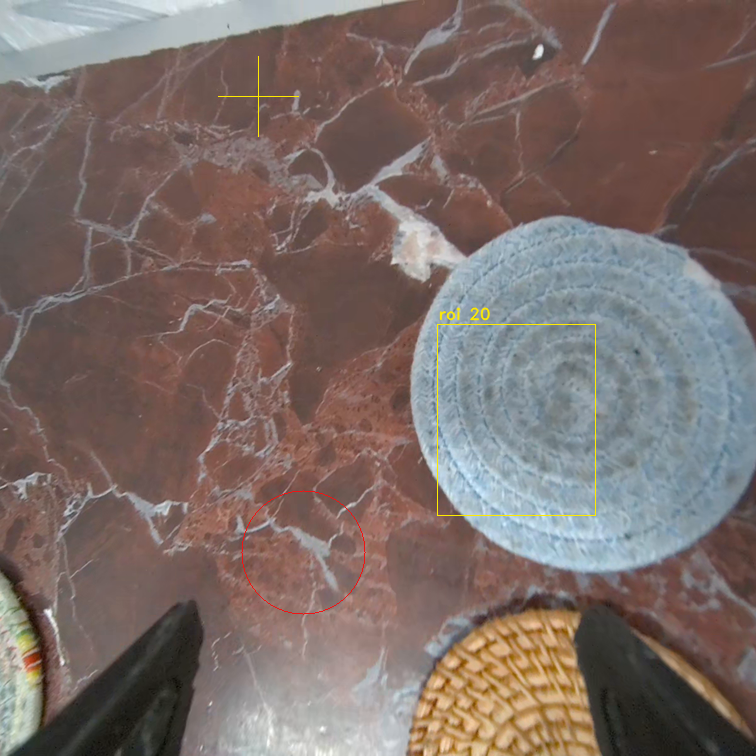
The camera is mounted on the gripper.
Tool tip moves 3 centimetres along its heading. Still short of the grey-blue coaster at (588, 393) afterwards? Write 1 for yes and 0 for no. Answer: 1
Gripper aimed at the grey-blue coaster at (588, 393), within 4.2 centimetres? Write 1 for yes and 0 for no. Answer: 0
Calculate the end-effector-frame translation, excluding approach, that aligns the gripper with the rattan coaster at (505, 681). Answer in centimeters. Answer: I'd say 4.2 centimetres right and 5.7 centimetres down.
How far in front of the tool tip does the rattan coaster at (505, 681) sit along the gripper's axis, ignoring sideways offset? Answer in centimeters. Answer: The rattan coaster at (505, 681): 2.1 centimetres.
